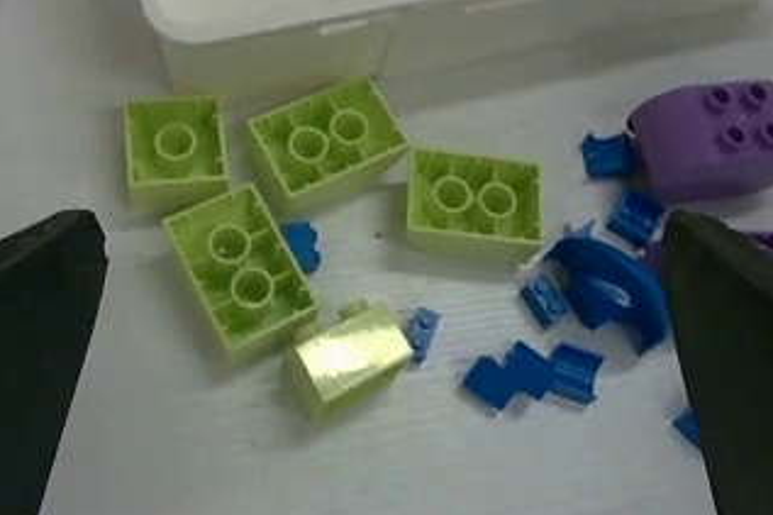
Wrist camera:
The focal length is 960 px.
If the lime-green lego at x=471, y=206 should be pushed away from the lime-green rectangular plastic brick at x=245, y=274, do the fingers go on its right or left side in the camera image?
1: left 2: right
1
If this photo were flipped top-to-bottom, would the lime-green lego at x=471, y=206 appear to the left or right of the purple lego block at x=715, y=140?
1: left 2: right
1
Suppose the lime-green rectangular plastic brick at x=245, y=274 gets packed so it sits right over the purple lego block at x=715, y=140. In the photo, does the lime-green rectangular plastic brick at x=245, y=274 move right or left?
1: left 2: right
2
